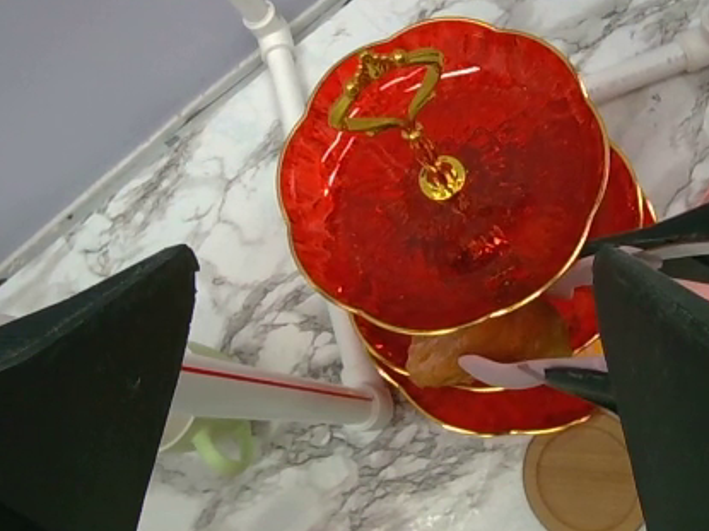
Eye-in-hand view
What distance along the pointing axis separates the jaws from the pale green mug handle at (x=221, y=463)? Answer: 0.064 m
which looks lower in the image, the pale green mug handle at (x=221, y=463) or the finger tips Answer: the pale green mug handle at (x=221, y=463)
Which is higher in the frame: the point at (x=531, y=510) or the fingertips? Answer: the fingertips
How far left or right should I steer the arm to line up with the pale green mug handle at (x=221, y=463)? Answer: 0.133 m to the left
